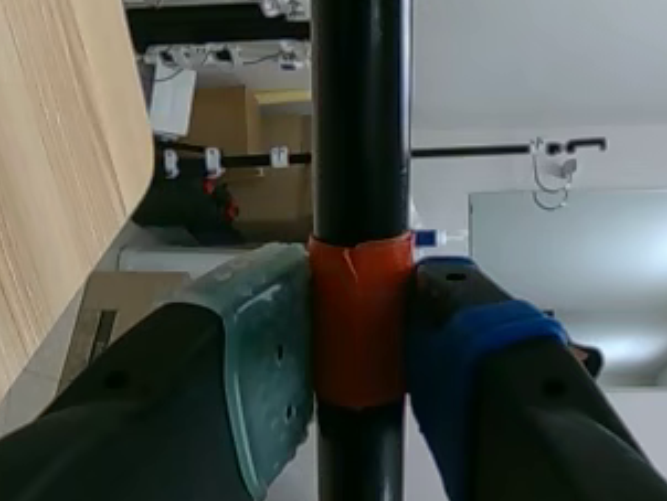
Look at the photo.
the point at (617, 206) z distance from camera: 2.5m.
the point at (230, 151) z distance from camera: 2.3m.
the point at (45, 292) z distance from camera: 0.5m.
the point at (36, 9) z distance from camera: 0.5m.
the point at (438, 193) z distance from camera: 2.6m.
